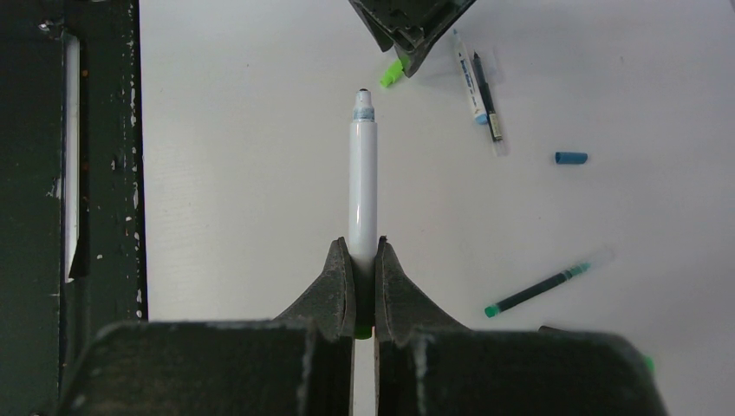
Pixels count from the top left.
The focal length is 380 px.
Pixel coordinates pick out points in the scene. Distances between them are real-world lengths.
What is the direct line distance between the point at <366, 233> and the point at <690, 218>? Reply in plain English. The distance is about 43.8 cm.
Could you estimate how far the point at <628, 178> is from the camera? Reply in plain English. It's roughly 39.6 cm from the lens.
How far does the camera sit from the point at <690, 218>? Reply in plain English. 39.3 cm.
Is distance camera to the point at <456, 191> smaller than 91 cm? yes
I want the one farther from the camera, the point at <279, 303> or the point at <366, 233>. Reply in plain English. The point at <279, 303> is farther.
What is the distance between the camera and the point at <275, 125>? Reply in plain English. Close to 36.4 cm.
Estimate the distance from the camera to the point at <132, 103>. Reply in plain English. Roughly 35.2 cm.
